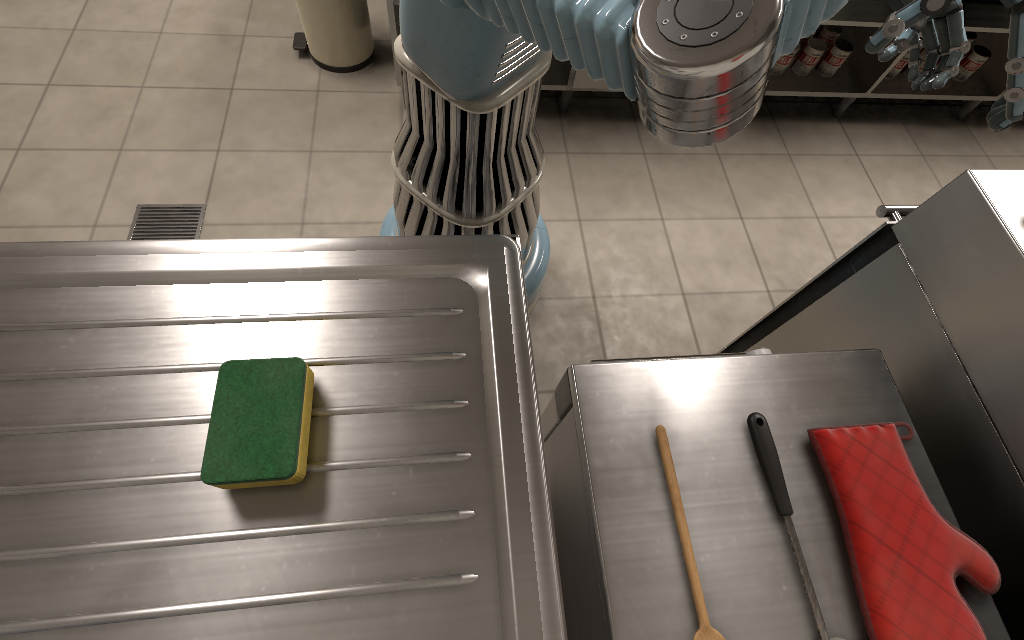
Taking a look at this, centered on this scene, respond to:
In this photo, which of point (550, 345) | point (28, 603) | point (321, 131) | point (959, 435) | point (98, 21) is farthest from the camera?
point (98, 21)

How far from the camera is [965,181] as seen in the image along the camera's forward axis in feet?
2.13

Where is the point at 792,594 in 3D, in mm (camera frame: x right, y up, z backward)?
(314, -307, -540)

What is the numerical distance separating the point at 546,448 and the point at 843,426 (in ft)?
1.39

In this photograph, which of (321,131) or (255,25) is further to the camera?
(255,25)

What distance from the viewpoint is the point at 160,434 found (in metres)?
0.38

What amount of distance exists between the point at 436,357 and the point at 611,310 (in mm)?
1140

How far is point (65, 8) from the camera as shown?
72.63 inches

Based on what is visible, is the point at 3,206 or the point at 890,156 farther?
the point at 890,156

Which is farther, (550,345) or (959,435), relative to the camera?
(550,345)

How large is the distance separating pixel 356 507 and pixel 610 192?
154.5cm

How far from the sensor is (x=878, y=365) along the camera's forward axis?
2.235ft

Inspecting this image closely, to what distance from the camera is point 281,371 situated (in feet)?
1.25

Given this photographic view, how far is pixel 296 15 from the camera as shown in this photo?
1.96m

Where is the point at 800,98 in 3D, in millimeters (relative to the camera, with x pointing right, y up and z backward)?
(1232, 946, -2057)

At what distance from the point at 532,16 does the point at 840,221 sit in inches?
71.83

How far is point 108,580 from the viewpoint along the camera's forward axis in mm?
339

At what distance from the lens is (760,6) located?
29.2 centimetres

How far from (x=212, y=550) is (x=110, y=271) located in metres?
0.27

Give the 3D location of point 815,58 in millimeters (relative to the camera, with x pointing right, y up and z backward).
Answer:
(1141, 983, -1811)

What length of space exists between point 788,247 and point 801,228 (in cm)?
11.4

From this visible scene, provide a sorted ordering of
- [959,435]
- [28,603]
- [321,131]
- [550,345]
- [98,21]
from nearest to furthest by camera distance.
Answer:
1. [28,603]
2. [959,435]
3. [550,345]
4. [321,131]
5. [98,21]

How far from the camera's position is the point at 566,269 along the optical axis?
155.7 cm
